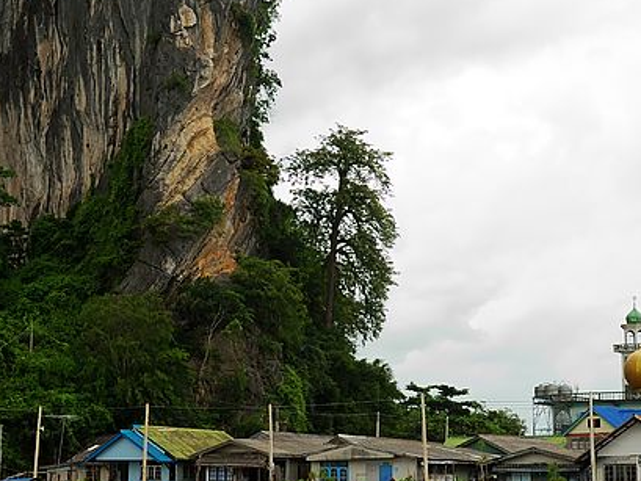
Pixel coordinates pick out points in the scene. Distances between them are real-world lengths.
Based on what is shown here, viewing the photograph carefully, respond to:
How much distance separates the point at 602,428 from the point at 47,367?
32.8 meters

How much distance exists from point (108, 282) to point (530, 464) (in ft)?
85.2

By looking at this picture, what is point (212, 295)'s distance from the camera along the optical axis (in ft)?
244

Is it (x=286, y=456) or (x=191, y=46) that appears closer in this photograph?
(x=286, y=456)

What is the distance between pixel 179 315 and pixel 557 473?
2296 centimetres

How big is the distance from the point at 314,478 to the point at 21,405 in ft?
51.9

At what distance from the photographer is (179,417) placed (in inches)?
2779

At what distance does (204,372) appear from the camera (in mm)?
73948

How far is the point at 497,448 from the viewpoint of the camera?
7889 cm

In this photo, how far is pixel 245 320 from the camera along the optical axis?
245ft

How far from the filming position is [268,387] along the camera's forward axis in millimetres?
75806

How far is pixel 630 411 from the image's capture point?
255 feet

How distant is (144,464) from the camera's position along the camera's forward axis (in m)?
61.4

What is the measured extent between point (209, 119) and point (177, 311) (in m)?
11.8

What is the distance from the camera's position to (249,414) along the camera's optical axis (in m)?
73.4

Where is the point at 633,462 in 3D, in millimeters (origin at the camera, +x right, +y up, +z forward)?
(14714, -10473, 62194)

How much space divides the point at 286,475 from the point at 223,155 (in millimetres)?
20927

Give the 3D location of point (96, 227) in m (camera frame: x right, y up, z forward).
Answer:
(-13.62, 0.76, 78.82)

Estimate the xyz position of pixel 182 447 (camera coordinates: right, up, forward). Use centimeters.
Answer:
(-705, -1057, 6641)
